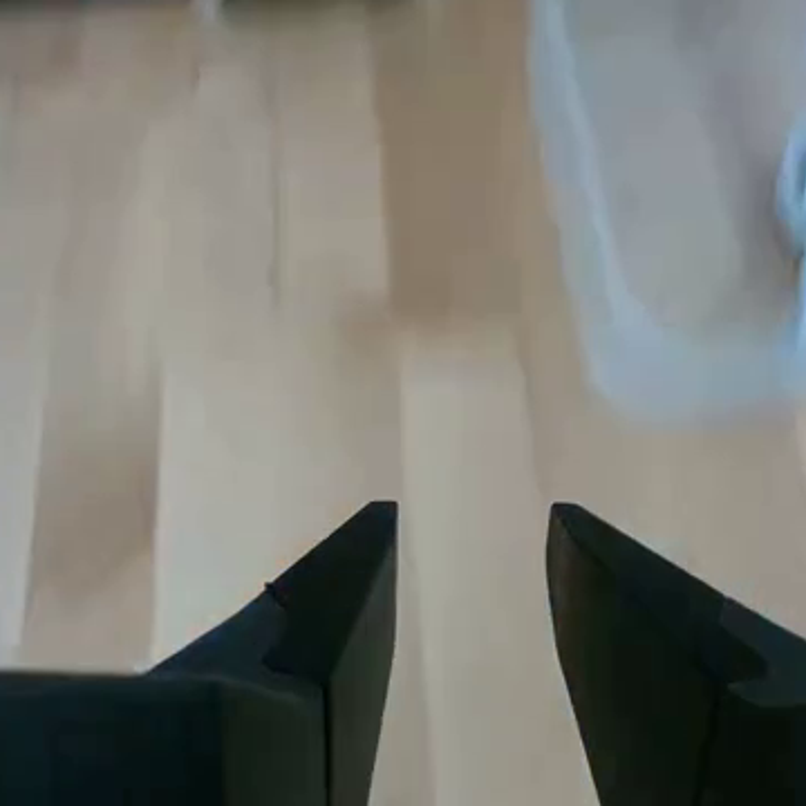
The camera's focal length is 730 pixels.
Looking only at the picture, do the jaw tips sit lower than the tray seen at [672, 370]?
Yes.
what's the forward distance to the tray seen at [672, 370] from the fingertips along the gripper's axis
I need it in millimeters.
165 mm more.
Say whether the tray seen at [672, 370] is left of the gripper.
no
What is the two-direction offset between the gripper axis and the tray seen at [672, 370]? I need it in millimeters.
Move 89 mm to the right and 24 mm down.
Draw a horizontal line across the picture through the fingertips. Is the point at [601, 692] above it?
No.
